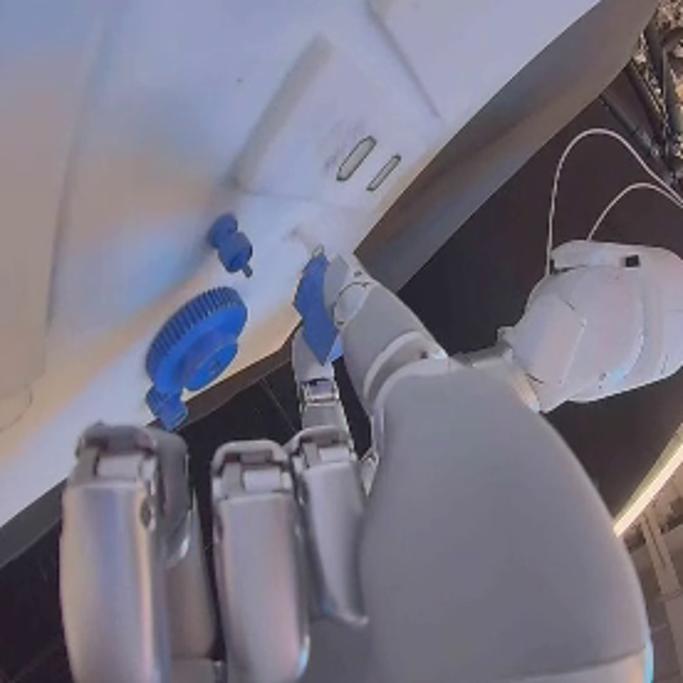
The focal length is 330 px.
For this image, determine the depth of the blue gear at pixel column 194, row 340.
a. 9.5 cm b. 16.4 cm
b.
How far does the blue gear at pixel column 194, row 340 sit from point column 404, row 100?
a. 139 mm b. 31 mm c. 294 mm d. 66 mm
a.
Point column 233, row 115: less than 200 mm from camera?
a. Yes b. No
a.
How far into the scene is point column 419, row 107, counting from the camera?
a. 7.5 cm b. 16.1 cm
b.
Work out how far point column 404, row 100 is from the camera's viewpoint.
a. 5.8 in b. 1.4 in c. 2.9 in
a.
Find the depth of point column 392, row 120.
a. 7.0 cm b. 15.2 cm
b.
